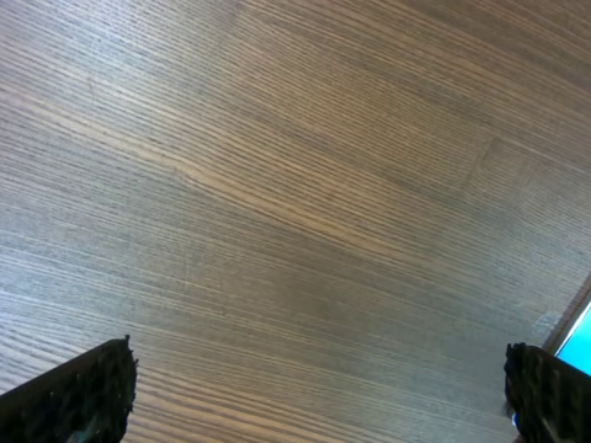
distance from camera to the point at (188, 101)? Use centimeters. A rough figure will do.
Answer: Around 22 cm
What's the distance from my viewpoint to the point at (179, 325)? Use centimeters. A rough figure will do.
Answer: Around 26 cm
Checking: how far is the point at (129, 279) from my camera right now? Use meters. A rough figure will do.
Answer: Around 0.25 m
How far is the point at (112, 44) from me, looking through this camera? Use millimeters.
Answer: Around 214 mm
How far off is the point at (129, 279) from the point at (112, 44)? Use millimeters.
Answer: Around 131 mm
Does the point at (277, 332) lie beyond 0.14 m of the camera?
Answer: Yes
